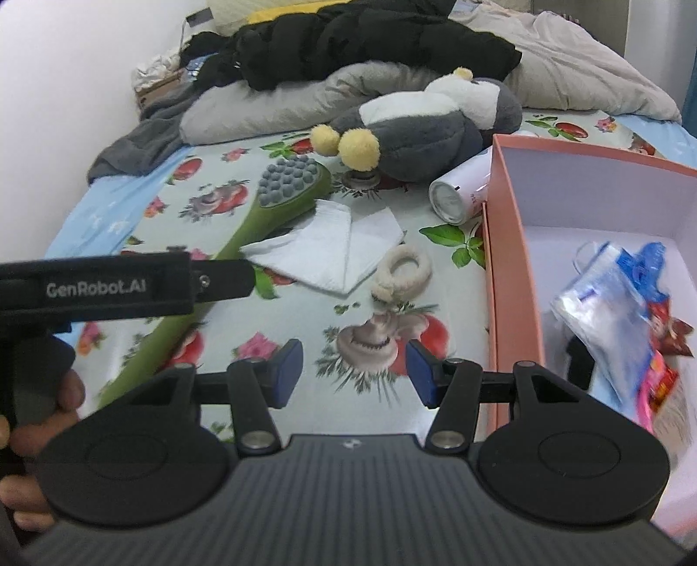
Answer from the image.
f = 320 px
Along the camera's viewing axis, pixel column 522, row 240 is 0.19 meters out.
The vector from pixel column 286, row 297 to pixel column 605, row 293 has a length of 0.30 meters.
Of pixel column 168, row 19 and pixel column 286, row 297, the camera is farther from pixel column 168, row 19.
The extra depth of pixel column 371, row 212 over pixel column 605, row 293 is 0.23 meters.
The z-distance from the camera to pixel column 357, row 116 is 0.40 meters.
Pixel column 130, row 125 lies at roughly 1.36 meters from the camera.
